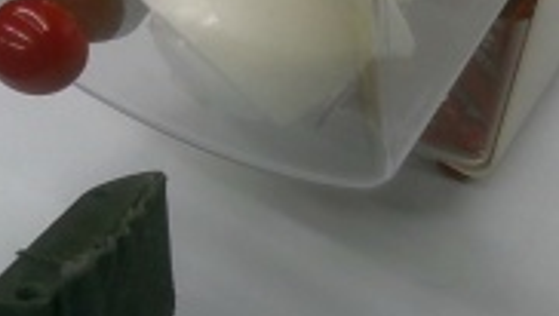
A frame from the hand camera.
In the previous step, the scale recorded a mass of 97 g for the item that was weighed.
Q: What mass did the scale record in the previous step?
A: 97 g
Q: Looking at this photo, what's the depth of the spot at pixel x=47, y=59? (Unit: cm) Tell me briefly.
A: Roughly 11.7 cm.
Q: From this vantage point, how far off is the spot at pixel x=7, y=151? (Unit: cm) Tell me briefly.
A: 26.2 cm.
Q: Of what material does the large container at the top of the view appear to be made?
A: It appears to be made of clear plastic.
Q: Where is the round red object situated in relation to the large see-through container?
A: The round red object is next to the left side of the see-through container.
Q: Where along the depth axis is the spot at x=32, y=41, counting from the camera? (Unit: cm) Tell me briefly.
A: Looks like 11.5 cm.
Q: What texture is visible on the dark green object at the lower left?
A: Rough, with a ragged ridge
